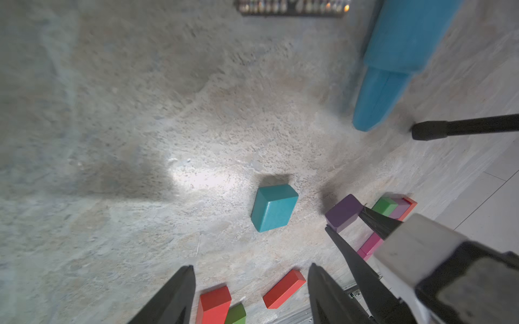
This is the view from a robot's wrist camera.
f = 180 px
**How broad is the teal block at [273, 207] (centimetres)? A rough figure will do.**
Around 3 centimetres

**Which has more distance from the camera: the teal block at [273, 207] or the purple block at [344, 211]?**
The purple block

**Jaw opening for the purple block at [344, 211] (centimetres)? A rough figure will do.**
Around 2 centimetres

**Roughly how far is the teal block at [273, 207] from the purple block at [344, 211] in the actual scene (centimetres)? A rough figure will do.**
Around 9 centimetres

